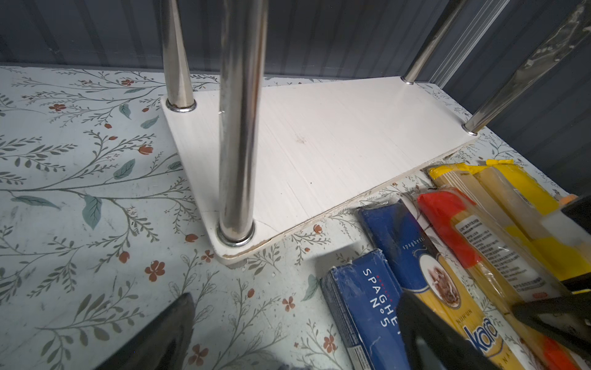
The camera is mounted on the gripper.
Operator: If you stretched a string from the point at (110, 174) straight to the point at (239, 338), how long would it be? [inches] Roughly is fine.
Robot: 9 inches
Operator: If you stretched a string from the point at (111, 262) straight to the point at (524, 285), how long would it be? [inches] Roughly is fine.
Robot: 17 inches
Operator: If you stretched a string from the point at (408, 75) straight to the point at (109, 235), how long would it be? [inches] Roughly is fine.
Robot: 22 inches
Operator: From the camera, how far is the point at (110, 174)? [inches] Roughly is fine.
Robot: 9 inches
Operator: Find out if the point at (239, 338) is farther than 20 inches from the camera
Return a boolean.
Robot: False
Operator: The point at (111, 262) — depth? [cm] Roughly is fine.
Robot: 19 centimetres
